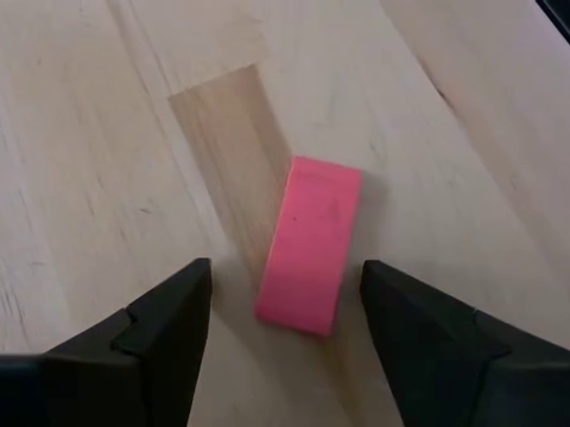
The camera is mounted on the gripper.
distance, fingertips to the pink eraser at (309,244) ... 13 mm
